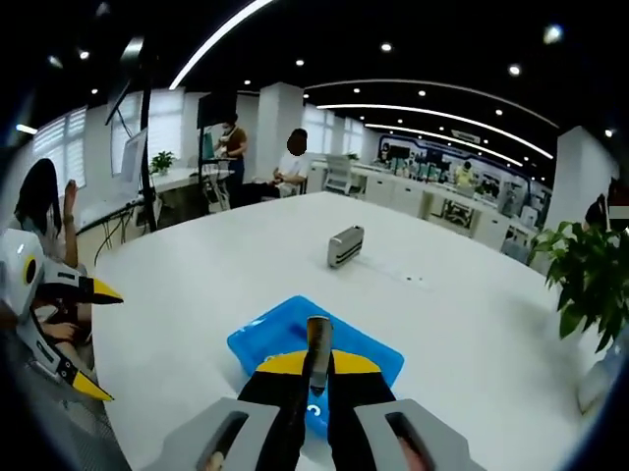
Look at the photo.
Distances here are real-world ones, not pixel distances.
Euclidean distance the spot at [341, 141] to the spot at [263, 241]: 226 in
sensor-to-spot at [483, 298] distance: 15 in
the spot at [362, 302] z distance from camera: 14 in
3D distance between the spot at [386, 132] and the spot at [413, 300]: 240 in
nearer item, the spot at [386, 132] vs the spot at [285, 325]: The spot at [285, 325]
depth at the spot at [263, 241]: 21 in
